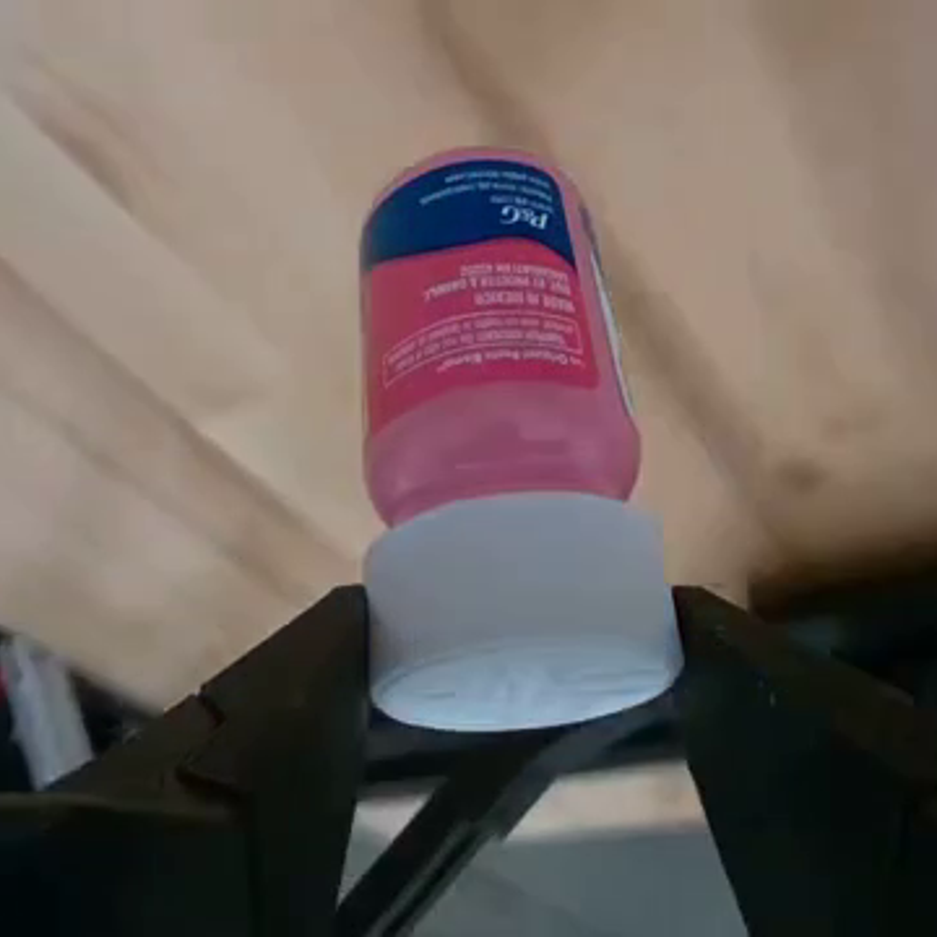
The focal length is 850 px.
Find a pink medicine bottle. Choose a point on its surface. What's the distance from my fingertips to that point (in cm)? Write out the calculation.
Where the fingertips would meet: pixel (532, 618), depth ≈ 10.9 cm
Pink medicine bottle: pixel (521, 612), depth ≈ 8.7 cm
Forward = object depth - fingertip depth = 8.7 - 10.9 = -2.2 cm
Right of the fingertips ≈ -0.3 cm
Down from the fingertips ≈ -0.4 cm
Total distance = √(forward² + right² + down²) = √((-2.2)² + (-0.3)² + (-0.4)²) = 2.3 cm
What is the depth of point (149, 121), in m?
0.18
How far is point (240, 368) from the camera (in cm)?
23.6
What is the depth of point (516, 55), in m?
0.16
